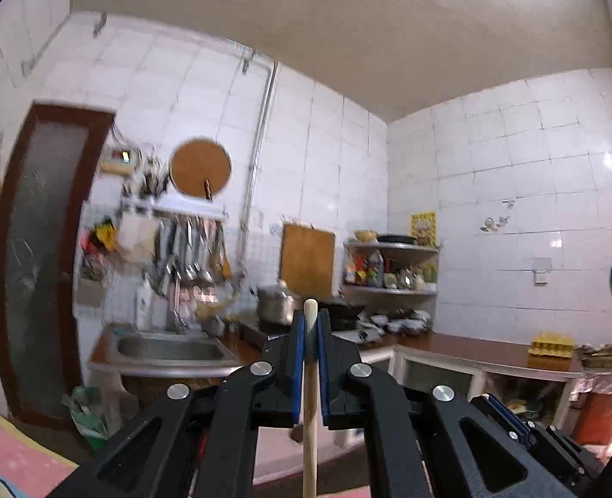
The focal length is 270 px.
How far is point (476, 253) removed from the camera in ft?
5.285

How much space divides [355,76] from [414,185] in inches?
41.47

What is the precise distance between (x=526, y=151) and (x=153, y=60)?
8.469 feet

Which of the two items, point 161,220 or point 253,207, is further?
point 253,207

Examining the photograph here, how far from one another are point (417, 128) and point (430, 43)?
93.4 centimetres

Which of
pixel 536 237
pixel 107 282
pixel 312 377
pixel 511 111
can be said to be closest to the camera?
pixel 312 377

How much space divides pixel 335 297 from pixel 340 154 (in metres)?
1.167

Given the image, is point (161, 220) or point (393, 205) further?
point (393, 205)

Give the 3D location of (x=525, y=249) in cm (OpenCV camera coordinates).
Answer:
(143.2, -0.6, 130.5)

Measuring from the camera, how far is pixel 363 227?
2142 millimetres

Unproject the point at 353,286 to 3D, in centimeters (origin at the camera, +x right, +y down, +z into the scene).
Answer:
(34.4, 26.6, 188.6)

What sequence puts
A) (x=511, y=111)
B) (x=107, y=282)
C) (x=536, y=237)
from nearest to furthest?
1. (x=107, y=282)
2. (x=536, y=237)
3. (x=511, y=111)

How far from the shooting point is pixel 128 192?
1.089 meters

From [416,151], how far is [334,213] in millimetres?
1009

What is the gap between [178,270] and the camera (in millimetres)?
1184

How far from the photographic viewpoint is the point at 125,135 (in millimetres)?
1119

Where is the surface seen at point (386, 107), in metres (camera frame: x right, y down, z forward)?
(0.758, -1.340, 2.177)

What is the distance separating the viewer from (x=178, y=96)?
128.7 centimetres

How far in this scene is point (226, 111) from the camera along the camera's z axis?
147.3 cm

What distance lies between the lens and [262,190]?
1.613 m

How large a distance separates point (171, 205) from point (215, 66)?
1035mm

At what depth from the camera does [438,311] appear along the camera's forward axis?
5.862ft

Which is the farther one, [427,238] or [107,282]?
[427,238]
